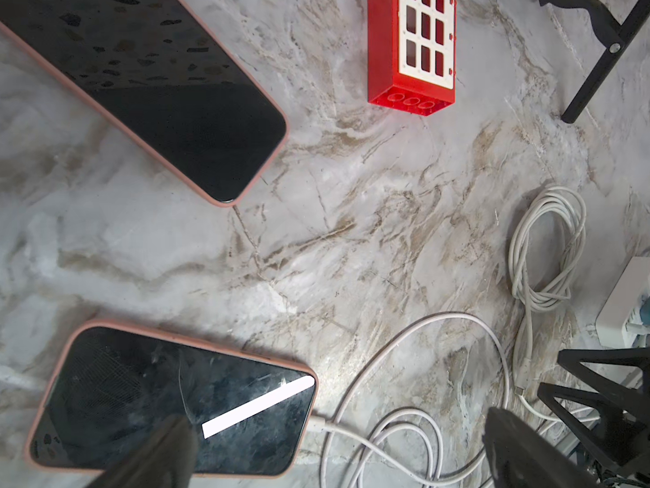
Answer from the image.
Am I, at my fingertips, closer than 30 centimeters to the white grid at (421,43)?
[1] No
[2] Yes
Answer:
[2]
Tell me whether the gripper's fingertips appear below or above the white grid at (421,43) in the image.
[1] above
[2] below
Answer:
[2]
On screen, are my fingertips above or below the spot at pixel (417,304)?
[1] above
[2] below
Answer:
[2]
